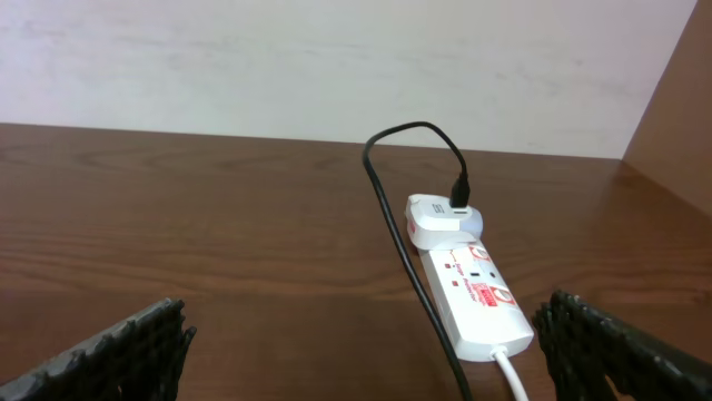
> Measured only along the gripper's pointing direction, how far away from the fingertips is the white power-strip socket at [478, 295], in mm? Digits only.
168
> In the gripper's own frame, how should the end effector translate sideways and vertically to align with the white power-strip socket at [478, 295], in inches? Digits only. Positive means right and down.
(+4.1, +5.0)
